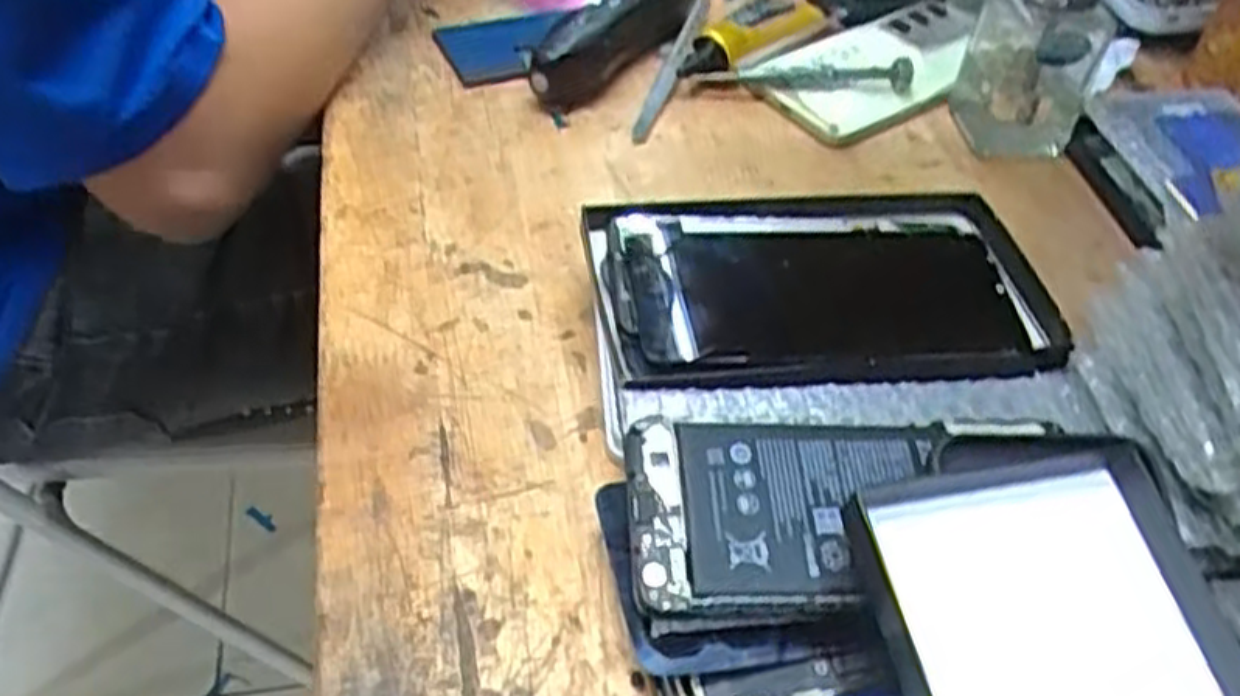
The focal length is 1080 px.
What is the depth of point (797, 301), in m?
0.44
